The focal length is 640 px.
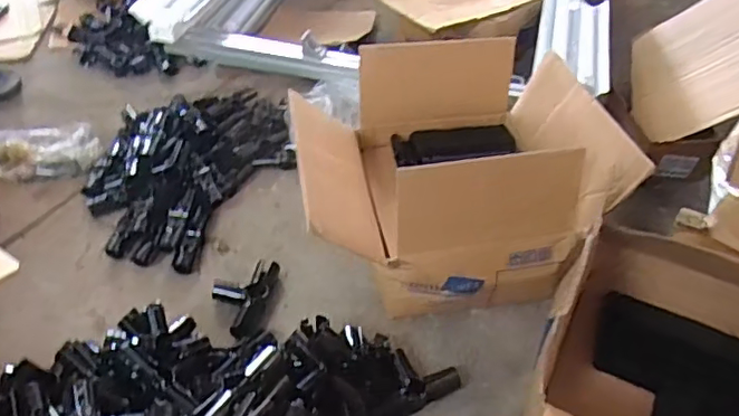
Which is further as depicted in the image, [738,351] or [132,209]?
[132,209]

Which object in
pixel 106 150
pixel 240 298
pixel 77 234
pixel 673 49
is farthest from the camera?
pixel 673 49

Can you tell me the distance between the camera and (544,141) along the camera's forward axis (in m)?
1.056

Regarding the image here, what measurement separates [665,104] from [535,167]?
1.754 ft

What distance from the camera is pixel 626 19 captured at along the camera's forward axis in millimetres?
2068

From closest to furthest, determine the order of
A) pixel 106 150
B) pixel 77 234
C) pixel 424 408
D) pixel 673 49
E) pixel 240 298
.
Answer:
pixel 424 408
pixel 240 298
pixel 77 234
pixel 106 150
pixel 673 49

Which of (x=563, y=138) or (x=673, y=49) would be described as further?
(x=673, y=49)

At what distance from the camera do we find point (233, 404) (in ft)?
2.299

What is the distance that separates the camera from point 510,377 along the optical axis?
89.6 cm

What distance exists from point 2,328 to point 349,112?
2.310 feet

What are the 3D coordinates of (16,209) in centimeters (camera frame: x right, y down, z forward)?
(-59.7, 0.3, 107.8)

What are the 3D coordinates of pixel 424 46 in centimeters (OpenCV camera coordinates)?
(9.5, -27.7, 109.4)

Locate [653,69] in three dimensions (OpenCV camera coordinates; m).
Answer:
(0.589, -0.286, 1.322)

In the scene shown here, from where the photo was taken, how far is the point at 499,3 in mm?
1528

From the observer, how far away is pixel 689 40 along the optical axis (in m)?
1.324

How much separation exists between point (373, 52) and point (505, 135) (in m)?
0.297

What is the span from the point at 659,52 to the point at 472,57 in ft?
1.508

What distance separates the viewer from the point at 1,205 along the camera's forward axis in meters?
1.079

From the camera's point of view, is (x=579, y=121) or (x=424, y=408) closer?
(x=424, y=408)

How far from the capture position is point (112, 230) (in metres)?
1.077

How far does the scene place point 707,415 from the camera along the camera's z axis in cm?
83.1

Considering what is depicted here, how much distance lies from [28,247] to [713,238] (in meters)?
1.053

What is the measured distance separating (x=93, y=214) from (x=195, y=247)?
21.1 centimetres
